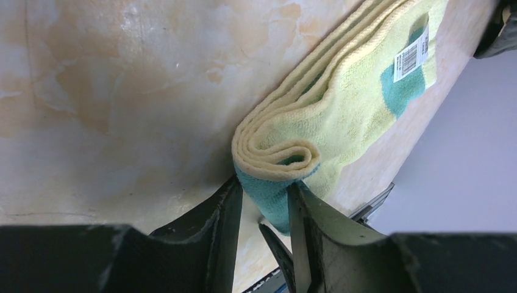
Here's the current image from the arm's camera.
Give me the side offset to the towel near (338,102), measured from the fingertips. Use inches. Maybe 1.7 in to the right.
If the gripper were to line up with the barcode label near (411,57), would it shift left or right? My answer: right.
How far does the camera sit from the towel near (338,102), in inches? That's 6.0 in.
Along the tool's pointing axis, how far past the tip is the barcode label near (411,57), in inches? 3.7 in in the pointing direction.
